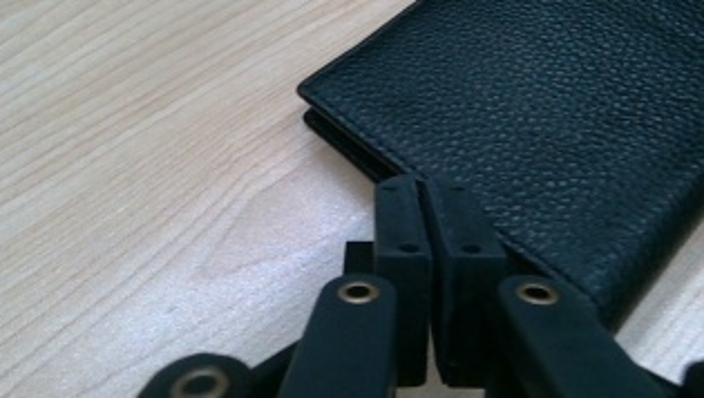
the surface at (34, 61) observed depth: 0.161 m.
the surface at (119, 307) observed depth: 0.117 m.
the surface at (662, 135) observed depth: 0.097 m.
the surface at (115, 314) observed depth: 0.116 m.
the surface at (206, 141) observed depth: 0.140 m.
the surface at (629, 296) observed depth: 0.085 m.
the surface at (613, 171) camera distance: 0.094 m.
